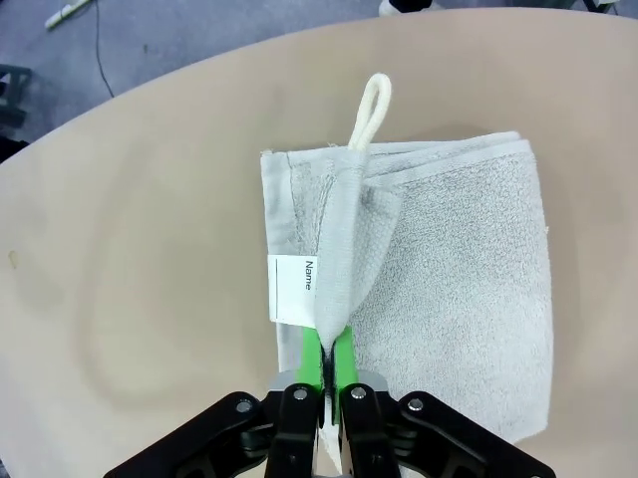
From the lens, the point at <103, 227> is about 24 cm away.
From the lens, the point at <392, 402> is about 10 cm away.
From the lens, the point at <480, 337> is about 18 cm away.
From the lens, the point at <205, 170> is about 22 cm away.
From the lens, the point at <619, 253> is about 18 cm away.
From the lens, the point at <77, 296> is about 25 cm away.
